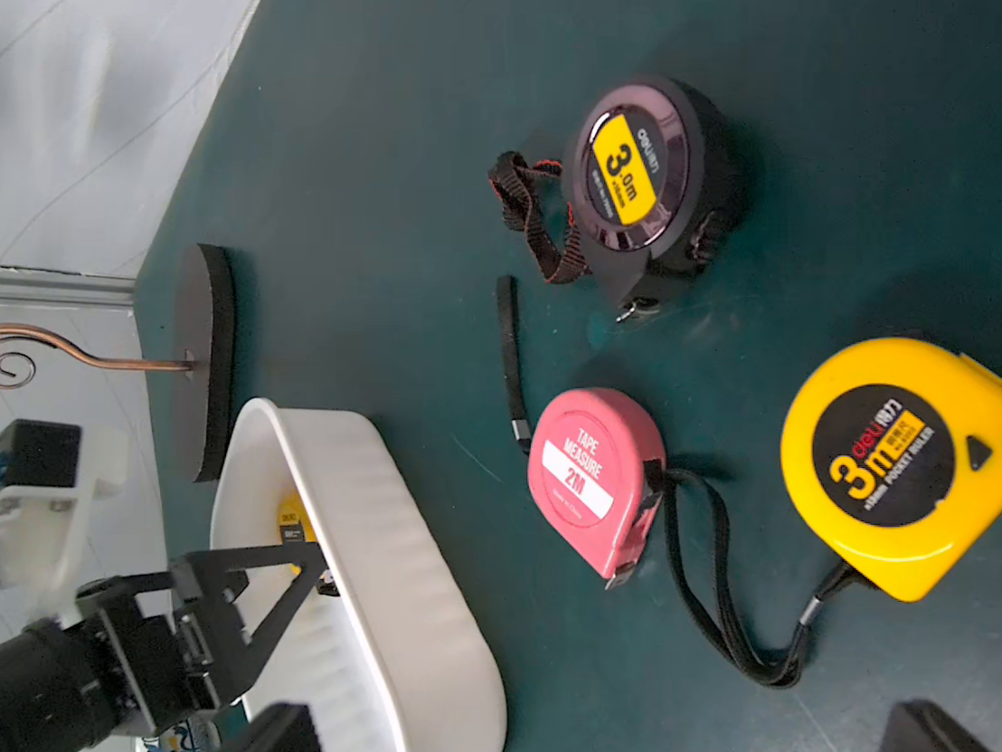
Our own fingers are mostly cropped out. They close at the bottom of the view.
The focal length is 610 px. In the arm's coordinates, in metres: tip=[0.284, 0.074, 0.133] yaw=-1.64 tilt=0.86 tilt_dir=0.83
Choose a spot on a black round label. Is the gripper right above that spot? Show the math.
Black round label: at (883, 443)
Going straight down, the gripper lands at: (848, 596)
Error right in the picture ≈ 0.016 m
Error up in the picture ≈ 0.042 m
Picture right, in the arm's axes = (cos(yaw), sin(yaw)) = (cos(-1.64), sin(-1.64)) = (-0.069, -0.998)
Picture up, in the arm's axes = (-sin(yaw), cos(yaw)) = (0.998, -0.069)
Move = error right * picture right + error up * picture up = 0.016 * (-0.069, -0.998) + 0.042 * (0.998, -0.069) = (0.041, -0.019) m
Target = tip + move = (0.284, 0.074) + (0.041, -0.019) = (0.325, 0.055) m
Distance to move = sqrt(0.041^2 + (-0.019)^2) = 0.045 m
Lined up (within 0.02 m)? 0.045 >= 0.02, so no
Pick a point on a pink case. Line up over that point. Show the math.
Pink case: at (594, 443)
Going straight down, the gripper lands at: (848, 596)
Error right in the picture ≈ -0.091 m
Error up in the picture ≈ 0.040 m
Picture right, in the arm's axes = (cos(yaw), sin(yaw)) = (cos(-1.64), sin(-1.64)) = (-0.069, -0.998)
Picture up, in the arm's axes = (-sin(yaw), cos(yaw)) = (0.998, -0.069)
Move = error right * picture right + error up * picture up = -0.091 * (-0.069, -0.998) + 0.040 * (0.998, -0.069) = (0.046, 0.088) m
Target = tip + move = (0.284, 0.074) + (0.046, 0.088) = (0.330, 0.162) m
Distance to move = sqrt(0.046^2 + 0.088^2) = 0.099 m
Already lined up (within 0.02 m)? 0.099 >= 0.02, so no
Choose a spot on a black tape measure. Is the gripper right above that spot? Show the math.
Black tape measure: at (654, 172)
Going straight down, the gripper lands at: (848, 596)
Error right in the picture ≈ -0.049 m
Error up in the picture ≈ 0.122 m
Picture right, in the arm's axes = (cos(yaw), sin(yaw)) = (cos(-1.64), sin(-1.64)) = (-0.069, -0.998)
Picture up, in the arm's axes = (-sin(yaw), cos(yaw)) = (0.998, -0.069)
Move = error right * picture right + error up * picture up = -0.049 * (-0.069, -0.998) + 0.122 * (0.998, -0.069) = (0.125, 0.040) m
Target = tip + move = (0.284, 0.074) + (0.125, 0.040) = (0.409, 0.114) m
Distance to move = sqrt(0.125^2 + 0.040^2) = 0.131 m
Lined up (within 0.02 m)? 0.131 >= 0.02, so no
